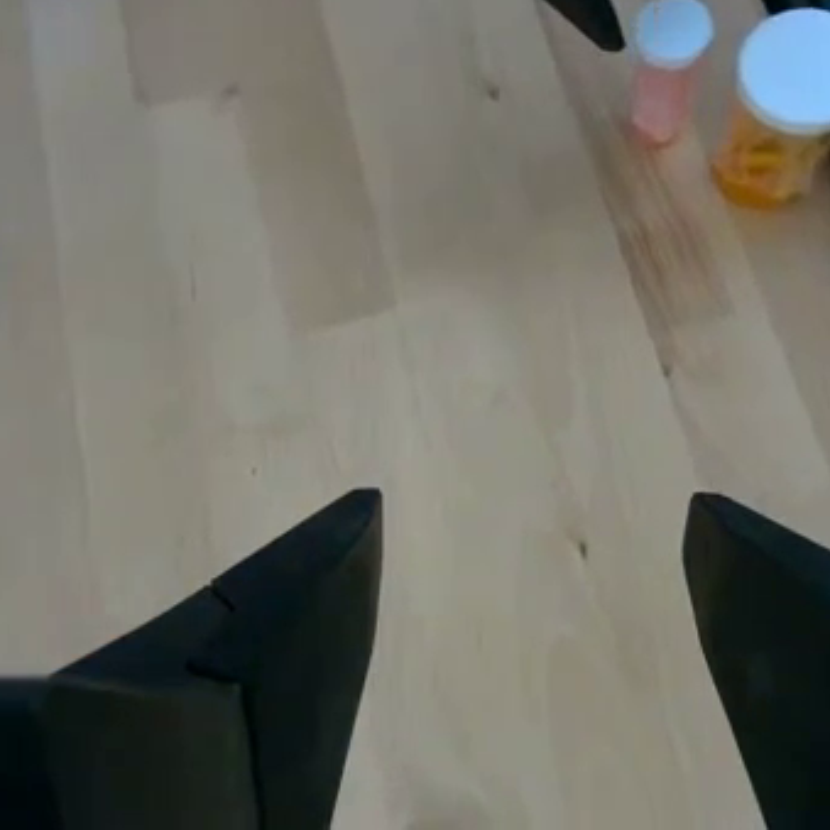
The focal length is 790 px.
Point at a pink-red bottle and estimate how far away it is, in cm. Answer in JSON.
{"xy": [672, 35], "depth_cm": 27.7}
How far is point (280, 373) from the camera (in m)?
0.33
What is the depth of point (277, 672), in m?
0.07
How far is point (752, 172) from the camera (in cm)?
30.2
